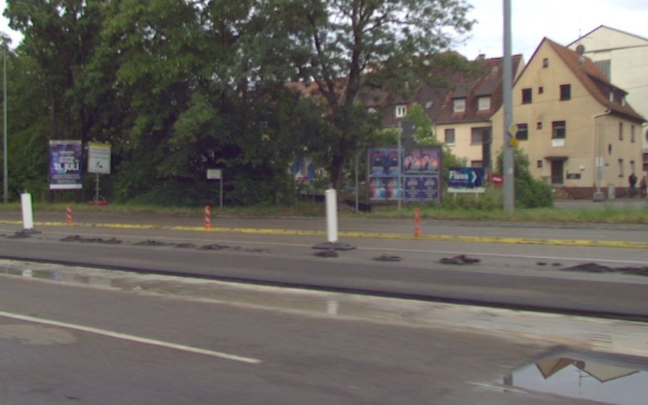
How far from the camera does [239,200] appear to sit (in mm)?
34101

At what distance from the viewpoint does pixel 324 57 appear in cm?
2900

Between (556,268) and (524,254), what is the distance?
7.47ft

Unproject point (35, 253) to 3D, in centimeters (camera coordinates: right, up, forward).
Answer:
(-682, -120, 1606)

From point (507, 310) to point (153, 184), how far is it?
102 ft

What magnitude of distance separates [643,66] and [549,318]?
243 ft

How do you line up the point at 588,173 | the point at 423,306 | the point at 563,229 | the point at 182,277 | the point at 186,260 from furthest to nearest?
the point at 588,173
the point at 563,229
the point at 186,260
the point at 182,277
the point at 423,306

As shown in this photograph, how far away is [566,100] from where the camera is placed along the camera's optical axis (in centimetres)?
5815

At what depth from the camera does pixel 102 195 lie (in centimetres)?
4104

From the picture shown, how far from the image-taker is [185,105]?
36259 mm

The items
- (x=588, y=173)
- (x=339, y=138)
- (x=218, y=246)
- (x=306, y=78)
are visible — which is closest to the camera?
(x=218, y=246)

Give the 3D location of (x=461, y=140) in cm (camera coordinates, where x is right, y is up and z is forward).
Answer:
(1182, 529, 6404)

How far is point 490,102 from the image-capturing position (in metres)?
63.5

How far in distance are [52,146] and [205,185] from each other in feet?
31.5

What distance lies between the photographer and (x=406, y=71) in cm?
3126

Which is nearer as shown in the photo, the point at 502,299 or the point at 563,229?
the point at 502,299

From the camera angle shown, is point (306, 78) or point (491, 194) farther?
point (491, 194)

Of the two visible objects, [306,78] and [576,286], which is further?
[306,78]

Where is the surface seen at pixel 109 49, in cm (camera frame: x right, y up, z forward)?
(-1212, 843, 3862)

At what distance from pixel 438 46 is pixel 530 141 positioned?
2588 centimetres

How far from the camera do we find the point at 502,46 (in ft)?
81.5

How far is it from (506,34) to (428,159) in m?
10.6

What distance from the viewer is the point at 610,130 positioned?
57533 mm
